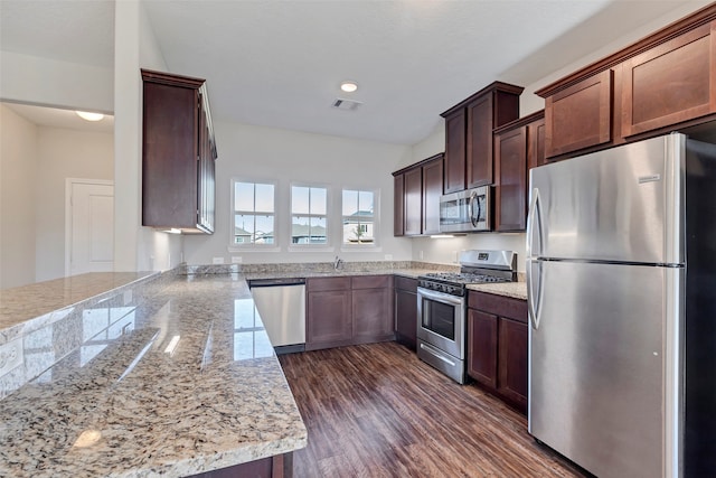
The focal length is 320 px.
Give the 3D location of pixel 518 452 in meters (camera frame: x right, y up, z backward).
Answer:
(1.00, -1.33, -2.01)

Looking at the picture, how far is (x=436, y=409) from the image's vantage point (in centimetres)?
254

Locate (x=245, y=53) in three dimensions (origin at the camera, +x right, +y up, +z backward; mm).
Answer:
(-919, 1518, -2643)

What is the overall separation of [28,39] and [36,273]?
3.11 metres

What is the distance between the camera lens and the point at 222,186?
414 cm

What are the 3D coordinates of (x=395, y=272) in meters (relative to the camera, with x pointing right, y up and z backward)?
(0.49, -0.44, -4.25)

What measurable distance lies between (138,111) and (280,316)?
2.45 m

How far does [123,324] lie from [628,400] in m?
2.42

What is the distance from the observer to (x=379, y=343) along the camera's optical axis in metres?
4.17

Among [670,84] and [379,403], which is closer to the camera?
[670,84]

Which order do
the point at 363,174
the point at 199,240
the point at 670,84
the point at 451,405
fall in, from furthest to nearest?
1. the point at 363,174
2. the point at 199,240
3. the point at 451,405
4. the point at 670,84

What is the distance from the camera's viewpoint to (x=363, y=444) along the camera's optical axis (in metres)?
2.11

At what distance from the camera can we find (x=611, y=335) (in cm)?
166

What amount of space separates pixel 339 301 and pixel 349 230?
48.5 inches

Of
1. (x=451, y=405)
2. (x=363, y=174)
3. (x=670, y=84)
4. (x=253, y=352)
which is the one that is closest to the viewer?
(x=253, y=352)

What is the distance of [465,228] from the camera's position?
3.32 metres

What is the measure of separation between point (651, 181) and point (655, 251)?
0.33 meters

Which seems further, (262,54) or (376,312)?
(376,312)

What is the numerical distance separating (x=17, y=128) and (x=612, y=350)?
5.95 meters

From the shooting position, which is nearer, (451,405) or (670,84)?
(670,84)

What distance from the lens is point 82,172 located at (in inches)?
172

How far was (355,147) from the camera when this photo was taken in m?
4.81

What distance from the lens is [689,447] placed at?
147 cm
